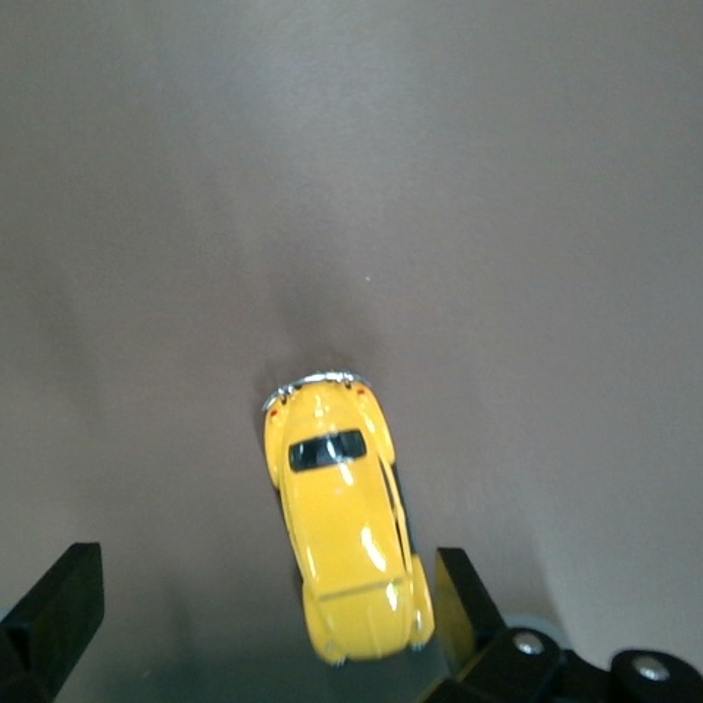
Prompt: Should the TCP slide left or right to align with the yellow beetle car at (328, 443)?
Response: right

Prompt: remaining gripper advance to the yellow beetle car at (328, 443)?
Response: around 0.037 metres

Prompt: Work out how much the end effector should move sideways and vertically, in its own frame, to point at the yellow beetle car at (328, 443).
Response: 0.017 metres to the right, 0.024 metres up

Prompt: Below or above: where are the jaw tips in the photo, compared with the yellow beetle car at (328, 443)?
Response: below

